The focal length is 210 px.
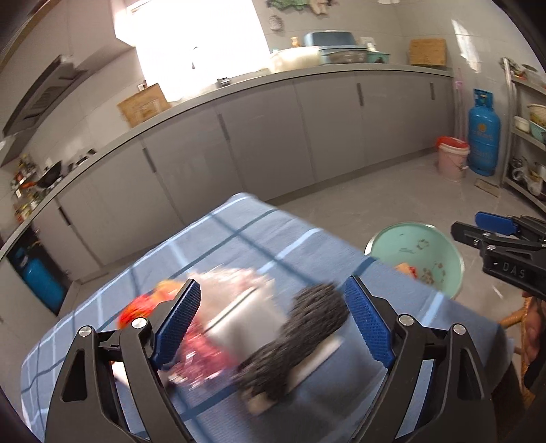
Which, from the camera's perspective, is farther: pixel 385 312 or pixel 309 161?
pixel 309 161

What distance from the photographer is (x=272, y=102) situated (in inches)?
37.92

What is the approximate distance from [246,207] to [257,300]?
293 millimetres

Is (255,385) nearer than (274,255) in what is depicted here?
Yes

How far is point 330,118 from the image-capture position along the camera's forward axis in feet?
3.520

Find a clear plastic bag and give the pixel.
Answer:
(217,288)

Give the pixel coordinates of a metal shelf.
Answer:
(529,136)

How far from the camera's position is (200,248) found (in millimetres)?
362

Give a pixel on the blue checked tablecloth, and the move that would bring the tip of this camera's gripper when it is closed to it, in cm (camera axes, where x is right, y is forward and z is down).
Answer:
[239,245], offset (-5.1, 21.2, 0.2)

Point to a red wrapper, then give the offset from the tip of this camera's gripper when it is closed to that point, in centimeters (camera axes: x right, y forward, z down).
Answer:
(135, 308), offset (-15.3, 6.0, 6.1)

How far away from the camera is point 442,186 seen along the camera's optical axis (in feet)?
3.414

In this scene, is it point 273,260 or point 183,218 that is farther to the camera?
point 183,218

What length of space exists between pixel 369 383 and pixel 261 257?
0.732 ft

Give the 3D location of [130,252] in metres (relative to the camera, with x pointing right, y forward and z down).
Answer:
(-0.966, 1.219, 0.201)

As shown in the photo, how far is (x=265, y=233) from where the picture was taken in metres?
0.350

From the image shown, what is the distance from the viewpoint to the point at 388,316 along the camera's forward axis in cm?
7.0

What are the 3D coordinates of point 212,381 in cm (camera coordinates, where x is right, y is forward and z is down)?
(-6.2, 17.2, 16.8)

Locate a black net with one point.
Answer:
(303, 337)

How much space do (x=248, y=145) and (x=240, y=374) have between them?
42.72 inches

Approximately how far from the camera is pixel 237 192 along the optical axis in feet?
3.927

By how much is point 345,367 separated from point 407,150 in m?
1.675

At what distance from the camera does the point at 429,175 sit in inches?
45.91
